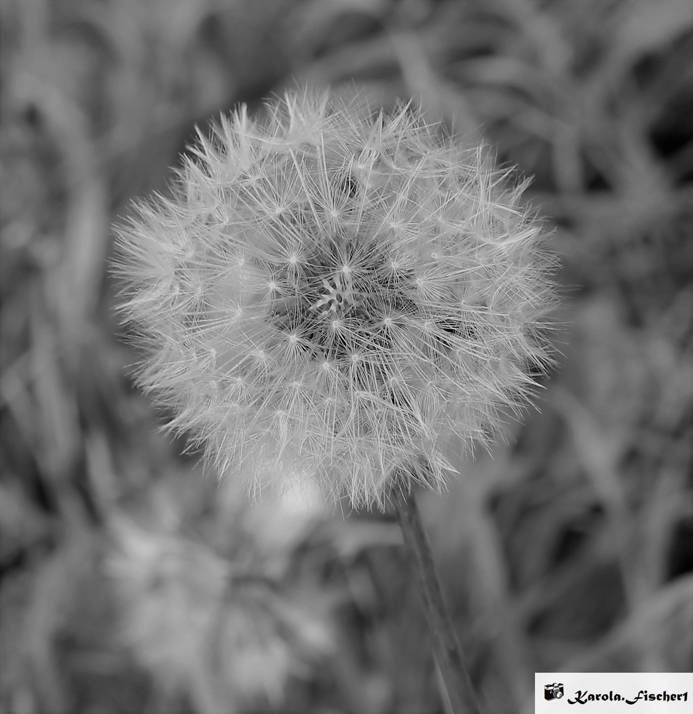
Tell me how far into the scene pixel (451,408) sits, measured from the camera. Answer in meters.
0.115 m
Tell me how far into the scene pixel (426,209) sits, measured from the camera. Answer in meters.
0.118 m
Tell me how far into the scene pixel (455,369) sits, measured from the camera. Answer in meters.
0.115 m
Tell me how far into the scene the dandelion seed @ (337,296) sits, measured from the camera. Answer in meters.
0.118 m
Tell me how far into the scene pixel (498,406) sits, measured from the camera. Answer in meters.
0.116 m
